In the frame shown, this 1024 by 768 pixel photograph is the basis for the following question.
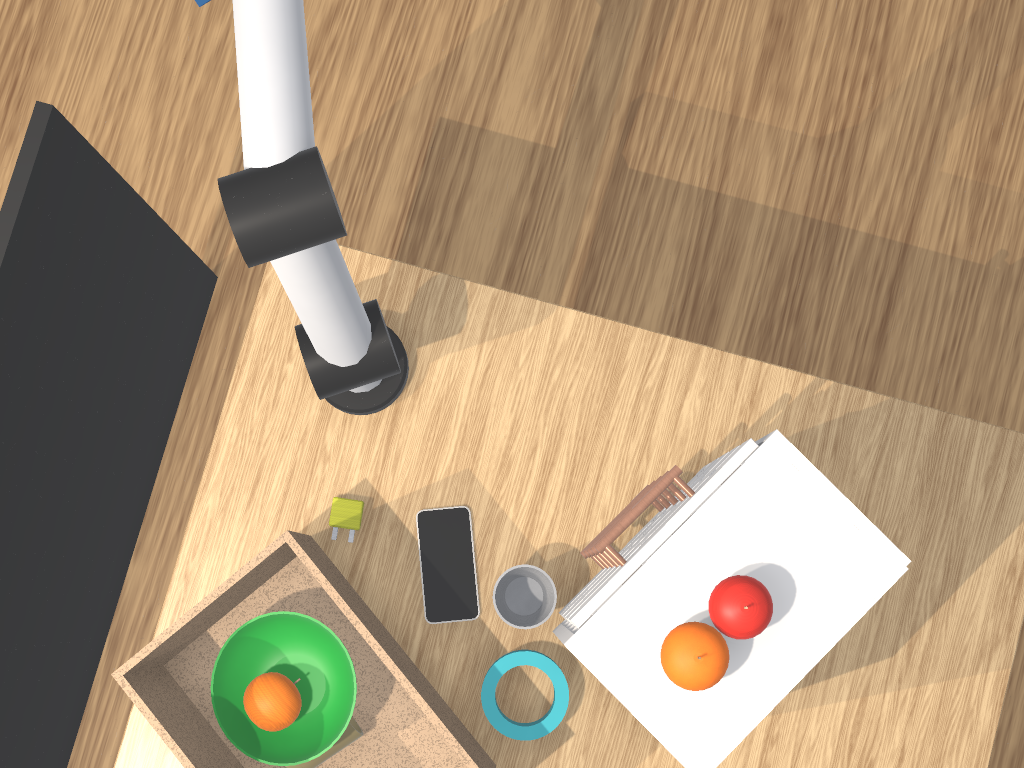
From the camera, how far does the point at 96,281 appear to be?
84.45 inches

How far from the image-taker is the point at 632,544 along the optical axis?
190.2cm

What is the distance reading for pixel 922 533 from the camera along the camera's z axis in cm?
206.8

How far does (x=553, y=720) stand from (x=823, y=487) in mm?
548

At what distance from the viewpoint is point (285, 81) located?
5.237ft

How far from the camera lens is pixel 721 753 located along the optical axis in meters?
1.60

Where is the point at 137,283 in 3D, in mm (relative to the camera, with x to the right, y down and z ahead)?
(-553, -148, 2341)

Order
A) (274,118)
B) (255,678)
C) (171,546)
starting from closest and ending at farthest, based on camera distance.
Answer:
1. (274,118)
2. (255,678)
3. (171,546)

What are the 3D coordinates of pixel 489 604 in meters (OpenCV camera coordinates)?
(-0.029, 0.286, 2.056)

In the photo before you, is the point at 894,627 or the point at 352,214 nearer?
the point at 894,627

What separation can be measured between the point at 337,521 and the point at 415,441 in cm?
14.6

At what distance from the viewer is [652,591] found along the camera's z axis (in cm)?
162.0

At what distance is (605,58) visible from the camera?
2880 mm

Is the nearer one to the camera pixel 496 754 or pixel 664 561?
pixel 664 561

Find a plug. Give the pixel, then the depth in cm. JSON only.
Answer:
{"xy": [346, 516], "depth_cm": 205.4}

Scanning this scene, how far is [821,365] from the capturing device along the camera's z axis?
9.219ft

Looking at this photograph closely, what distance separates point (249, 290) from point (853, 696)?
1.33 meters

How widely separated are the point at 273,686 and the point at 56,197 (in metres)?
0.65
